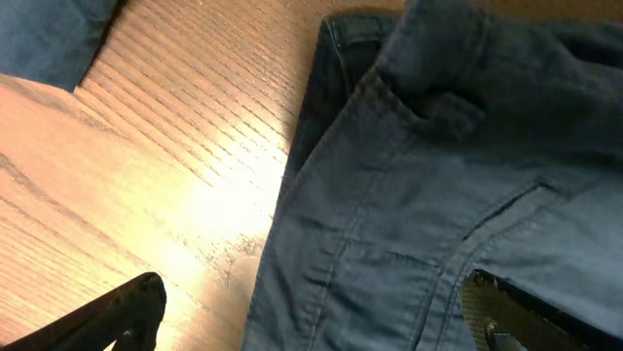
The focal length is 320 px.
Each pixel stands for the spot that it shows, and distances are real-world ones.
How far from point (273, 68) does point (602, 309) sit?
0.230 meters

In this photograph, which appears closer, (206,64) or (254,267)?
(206,64)

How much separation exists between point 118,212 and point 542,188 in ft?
0.794

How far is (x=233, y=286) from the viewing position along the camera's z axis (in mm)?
199

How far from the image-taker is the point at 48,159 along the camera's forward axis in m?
0.183

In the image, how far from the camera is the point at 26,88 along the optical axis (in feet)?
0.563

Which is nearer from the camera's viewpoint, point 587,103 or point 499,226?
point 587,103

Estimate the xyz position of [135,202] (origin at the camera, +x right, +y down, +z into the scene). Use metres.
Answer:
(-0.106, 0.015, 0.187)

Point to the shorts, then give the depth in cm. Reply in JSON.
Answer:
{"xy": [439, 175], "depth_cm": 16.9}

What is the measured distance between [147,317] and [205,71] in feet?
0.391

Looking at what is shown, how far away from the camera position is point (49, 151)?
0.596 ft

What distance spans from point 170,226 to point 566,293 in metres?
0.236

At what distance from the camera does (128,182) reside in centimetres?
18.3

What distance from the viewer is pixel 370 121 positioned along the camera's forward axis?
162 mm

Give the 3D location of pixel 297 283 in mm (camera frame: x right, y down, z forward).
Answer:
(-10, 65, 193)

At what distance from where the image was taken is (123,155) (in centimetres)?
17.9

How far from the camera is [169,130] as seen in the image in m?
0.172
